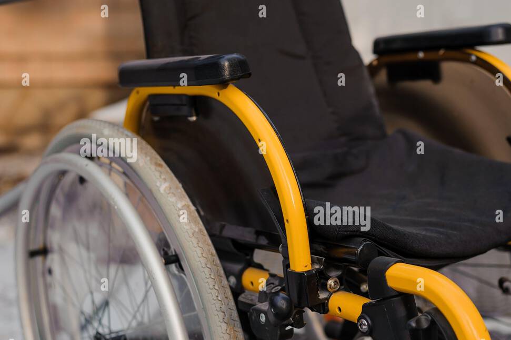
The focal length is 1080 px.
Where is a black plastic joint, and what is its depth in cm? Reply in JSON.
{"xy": [380, 278], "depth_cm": 139.0}
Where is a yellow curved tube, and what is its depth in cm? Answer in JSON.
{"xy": [264, 147], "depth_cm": 143.1}
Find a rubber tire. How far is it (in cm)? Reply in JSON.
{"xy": [192, 264], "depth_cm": 150.1}
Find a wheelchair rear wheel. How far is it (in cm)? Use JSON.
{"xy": [127, 303], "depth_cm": 175.9}
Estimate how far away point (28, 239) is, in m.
1.801
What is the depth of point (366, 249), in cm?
143.7
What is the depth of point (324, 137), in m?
1.881
